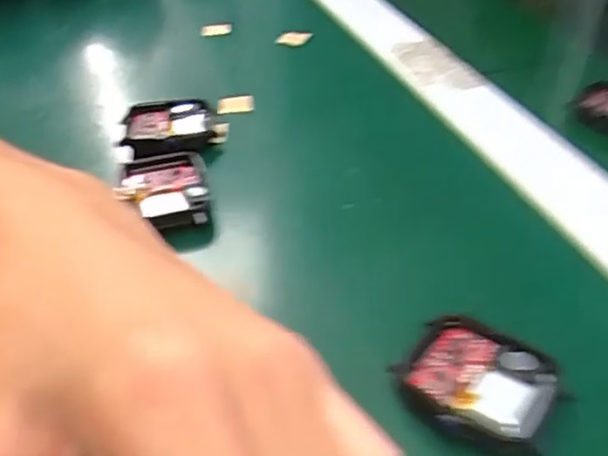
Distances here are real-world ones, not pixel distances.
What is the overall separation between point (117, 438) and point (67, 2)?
0.452 meters

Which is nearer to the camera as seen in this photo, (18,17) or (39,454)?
(39,454)

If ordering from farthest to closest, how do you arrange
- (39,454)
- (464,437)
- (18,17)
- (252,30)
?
(18,17) > (252,30) > (464,437) > (39,454)

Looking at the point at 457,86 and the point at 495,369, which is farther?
the point at 457,86

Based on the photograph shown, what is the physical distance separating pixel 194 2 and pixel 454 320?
36.8 centimetres

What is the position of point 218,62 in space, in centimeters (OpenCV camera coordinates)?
(-5.8, -11.3, 44.3)

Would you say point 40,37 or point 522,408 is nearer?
point 522,408

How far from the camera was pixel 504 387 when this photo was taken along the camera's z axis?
199mm

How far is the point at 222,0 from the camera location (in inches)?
18.73

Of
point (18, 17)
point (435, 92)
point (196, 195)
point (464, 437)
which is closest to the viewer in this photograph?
point (464, 437)

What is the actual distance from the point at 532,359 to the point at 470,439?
35 mm

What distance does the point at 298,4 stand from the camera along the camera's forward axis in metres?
0.428

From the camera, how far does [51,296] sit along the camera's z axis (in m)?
0.157

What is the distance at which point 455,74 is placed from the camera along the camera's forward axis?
1.212 feet

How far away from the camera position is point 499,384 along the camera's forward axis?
0.200 m

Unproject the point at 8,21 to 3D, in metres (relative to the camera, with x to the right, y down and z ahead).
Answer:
(-0.218, -0.153, 0.479)

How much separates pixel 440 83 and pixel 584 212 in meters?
0.115

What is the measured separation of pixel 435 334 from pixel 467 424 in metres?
0.037

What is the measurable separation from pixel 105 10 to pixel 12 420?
0.418 m

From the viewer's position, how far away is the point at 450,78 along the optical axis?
0.366 m

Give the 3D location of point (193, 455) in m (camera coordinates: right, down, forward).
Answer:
(-0.020, 0.040, 0.118)

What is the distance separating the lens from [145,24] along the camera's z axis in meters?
0.508

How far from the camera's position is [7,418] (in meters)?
0.146
